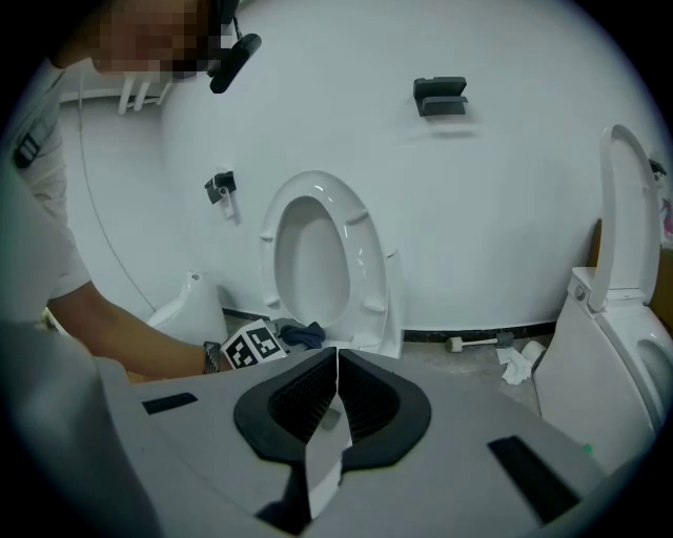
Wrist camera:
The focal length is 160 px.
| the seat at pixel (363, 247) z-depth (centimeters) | 32.8 |
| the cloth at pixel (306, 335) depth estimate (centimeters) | 33.7 |
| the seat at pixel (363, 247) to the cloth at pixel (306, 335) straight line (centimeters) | 23.0 |
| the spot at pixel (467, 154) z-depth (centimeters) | 38.1 |
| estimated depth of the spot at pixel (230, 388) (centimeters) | 5.1 |
